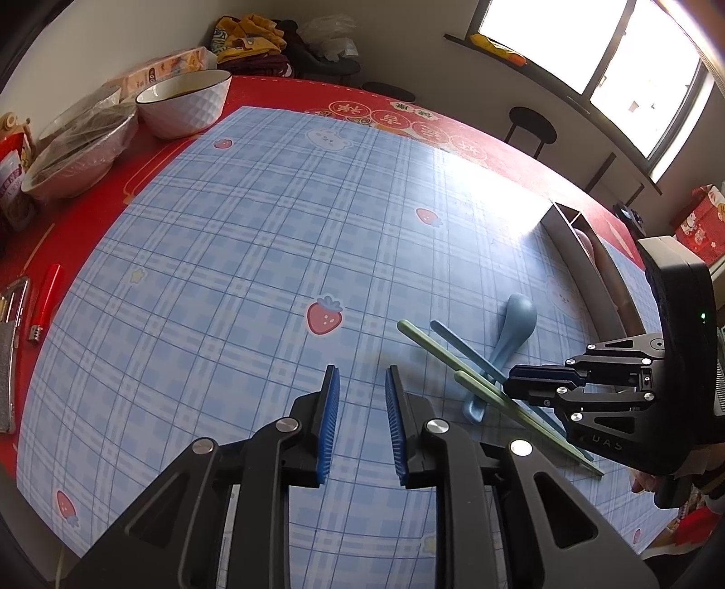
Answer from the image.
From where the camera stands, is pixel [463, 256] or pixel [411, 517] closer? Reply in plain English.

Pixel [411, 517] is closer.

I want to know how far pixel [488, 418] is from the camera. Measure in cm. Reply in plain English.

17.7 centimetres from the camera.

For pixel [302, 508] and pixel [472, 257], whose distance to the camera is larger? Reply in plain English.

Pixel [472, 257], by depth.

